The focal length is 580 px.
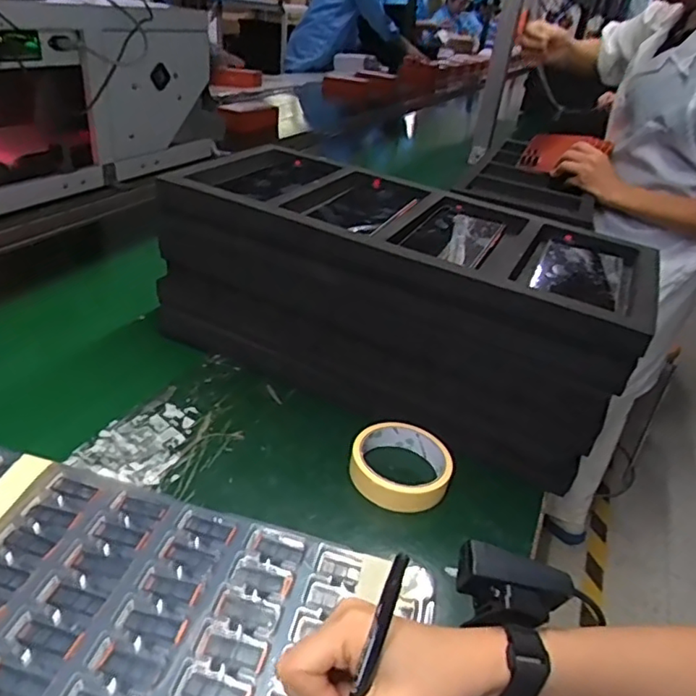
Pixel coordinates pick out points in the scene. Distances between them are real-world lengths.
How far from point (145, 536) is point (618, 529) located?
1450 mm

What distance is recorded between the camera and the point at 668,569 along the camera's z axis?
1430 mm

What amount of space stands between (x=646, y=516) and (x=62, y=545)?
161.9cm

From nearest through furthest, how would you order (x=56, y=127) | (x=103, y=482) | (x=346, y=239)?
1. (x=103, y=482)
2. (x=346, y=239)
3. (x=56, y=127)

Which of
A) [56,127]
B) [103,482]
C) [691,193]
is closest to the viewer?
[103,482]

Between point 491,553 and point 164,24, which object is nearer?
point 491,553

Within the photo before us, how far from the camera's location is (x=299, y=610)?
0.401 metres

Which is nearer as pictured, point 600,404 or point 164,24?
point 600,404

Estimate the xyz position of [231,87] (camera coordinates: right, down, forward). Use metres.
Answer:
(-0.524, -1.173, 2.604)

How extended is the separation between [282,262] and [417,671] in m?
0.379

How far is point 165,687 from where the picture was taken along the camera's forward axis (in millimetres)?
349

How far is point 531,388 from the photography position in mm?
514

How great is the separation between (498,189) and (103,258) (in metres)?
0.827

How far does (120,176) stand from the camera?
121.8cm

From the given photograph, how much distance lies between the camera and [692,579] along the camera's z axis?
1.390 meters

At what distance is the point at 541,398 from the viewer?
513 mm

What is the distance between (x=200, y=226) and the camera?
595mm

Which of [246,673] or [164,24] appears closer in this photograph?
[246,673]

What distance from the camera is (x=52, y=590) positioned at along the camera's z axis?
1.279ft

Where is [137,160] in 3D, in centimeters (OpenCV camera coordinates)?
(-45.6, -40.6, 125.0)

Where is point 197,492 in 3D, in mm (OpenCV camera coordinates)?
(-130, 124, 497)

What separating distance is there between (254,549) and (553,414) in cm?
28.2

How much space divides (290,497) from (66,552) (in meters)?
0.177
